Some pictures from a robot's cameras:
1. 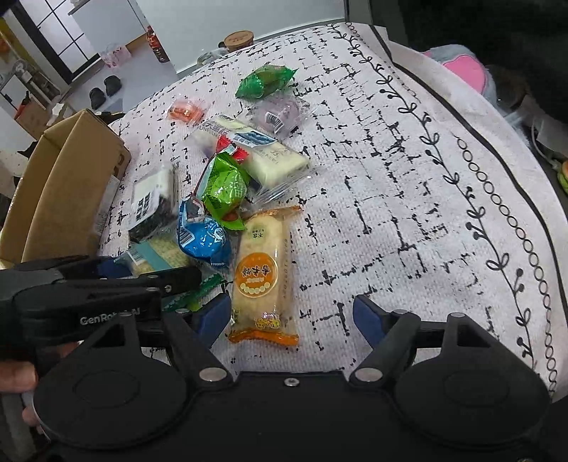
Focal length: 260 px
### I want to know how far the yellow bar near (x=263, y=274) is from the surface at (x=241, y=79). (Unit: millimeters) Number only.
256

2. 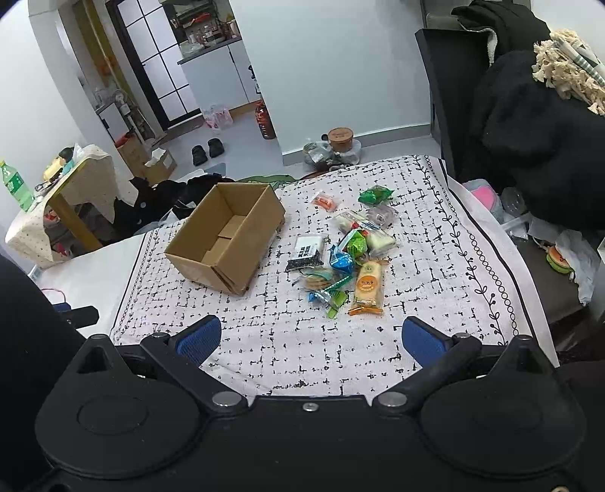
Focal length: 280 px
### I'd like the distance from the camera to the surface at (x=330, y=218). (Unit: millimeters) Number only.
559

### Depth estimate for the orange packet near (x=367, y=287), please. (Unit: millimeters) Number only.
413

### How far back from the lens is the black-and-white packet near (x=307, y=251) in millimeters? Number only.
487

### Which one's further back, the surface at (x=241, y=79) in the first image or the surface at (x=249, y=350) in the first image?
surface at (x=241, y=79) in the first image

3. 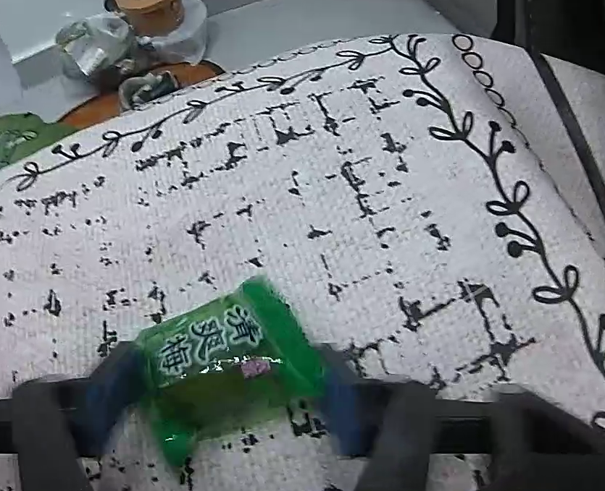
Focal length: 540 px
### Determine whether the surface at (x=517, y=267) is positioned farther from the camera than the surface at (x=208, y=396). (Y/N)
Y

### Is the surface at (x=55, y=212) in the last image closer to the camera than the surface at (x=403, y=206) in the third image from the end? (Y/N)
N

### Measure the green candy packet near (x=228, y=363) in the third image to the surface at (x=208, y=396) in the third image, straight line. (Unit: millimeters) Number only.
11

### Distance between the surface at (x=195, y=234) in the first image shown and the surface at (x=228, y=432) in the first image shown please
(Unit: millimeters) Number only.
157

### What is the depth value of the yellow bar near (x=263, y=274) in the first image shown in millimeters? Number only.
175

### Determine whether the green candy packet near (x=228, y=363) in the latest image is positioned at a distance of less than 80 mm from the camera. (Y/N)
N

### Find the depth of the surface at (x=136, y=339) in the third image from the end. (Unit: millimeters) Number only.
66

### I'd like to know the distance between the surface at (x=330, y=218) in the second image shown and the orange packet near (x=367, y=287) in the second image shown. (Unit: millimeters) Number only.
194

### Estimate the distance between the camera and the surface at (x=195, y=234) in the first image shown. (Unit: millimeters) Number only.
180

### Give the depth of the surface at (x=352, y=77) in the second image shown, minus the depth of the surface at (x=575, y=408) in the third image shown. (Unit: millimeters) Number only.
1142

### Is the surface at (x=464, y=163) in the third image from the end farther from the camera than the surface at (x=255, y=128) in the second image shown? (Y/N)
N

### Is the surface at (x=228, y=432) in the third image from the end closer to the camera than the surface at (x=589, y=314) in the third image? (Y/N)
Y

